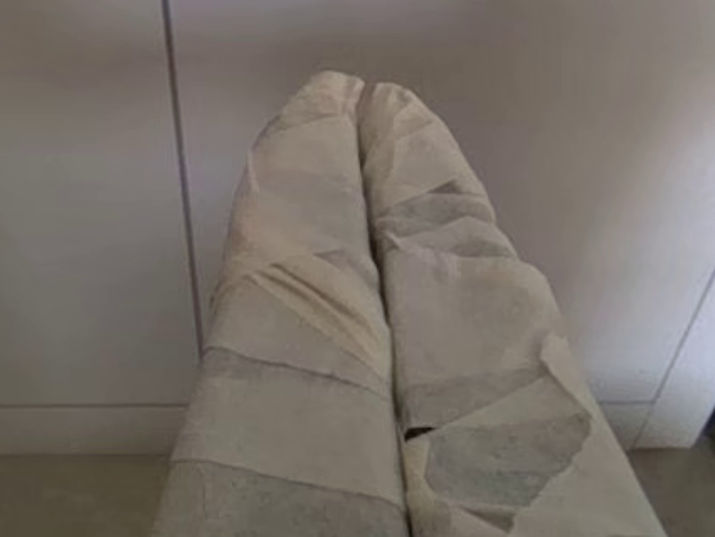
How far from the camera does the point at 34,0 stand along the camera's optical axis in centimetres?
69.6

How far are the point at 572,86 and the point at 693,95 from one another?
0.092m

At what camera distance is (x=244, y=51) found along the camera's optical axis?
745 millimetres

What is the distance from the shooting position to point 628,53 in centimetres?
77.8

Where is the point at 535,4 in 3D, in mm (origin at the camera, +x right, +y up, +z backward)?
(115, 177, -735)

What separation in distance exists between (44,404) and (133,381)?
9.9 centimetres

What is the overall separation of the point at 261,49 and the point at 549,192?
272 mm

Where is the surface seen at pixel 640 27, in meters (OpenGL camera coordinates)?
(0.189, 0.165, -0.760)

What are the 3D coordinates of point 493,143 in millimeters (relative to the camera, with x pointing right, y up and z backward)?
(98, 95, -836)

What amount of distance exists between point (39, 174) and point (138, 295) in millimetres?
167

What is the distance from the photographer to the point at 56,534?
1.112m

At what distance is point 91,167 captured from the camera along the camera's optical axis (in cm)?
82.3

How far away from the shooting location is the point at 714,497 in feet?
3.958

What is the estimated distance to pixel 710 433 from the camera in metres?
1.248

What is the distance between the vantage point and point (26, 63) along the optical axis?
28.91 inches

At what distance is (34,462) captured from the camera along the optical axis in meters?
1.156
